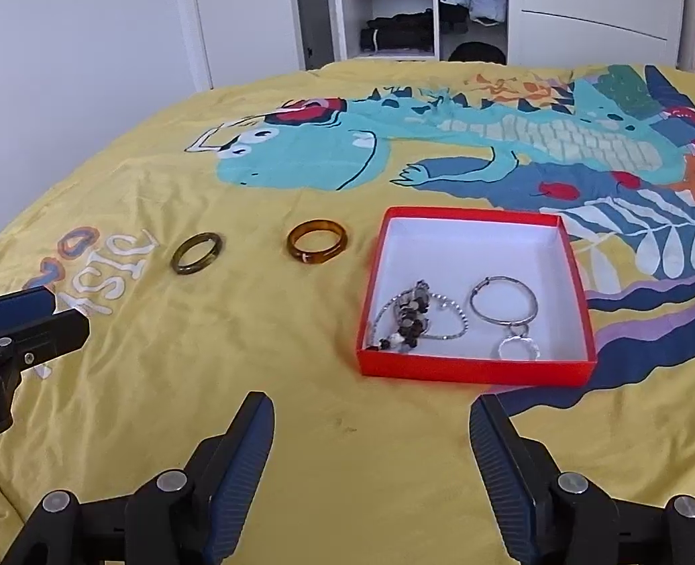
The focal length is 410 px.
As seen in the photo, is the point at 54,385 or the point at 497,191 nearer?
the point at 54,385

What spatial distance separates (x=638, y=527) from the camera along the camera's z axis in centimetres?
5.6

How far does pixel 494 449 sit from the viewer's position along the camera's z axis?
0.290 feet

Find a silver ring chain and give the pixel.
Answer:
(502, 301)

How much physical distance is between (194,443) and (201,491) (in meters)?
0.275

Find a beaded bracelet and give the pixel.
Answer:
(410, 315)

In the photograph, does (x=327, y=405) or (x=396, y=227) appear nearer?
(x=327, y=405)

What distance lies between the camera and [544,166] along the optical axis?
0.589 meters

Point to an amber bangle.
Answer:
[318, 239]

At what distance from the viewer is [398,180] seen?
23.53 inches

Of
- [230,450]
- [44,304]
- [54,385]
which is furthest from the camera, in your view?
[54,385]

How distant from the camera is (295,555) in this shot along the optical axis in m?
0.236

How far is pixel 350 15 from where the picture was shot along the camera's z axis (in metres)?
1.460

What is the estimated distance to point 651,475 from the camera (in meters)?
0.229

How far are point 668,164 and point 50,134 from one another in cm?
211.3

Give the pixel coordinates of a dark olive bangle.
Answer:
(196, 253)

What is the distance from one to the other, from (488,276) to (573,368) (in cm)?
15.1

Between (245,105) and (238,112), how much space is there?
0.175 feet

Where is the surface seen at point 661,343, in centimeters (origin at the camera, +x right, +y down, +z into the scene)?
(30.4, 5.8, 31.4)

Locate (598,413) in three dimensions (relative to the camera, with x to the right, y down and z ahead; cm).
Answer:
(20.5, 10.7, 28.2)

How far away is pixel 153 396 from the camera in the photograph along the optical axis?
34.9 cm
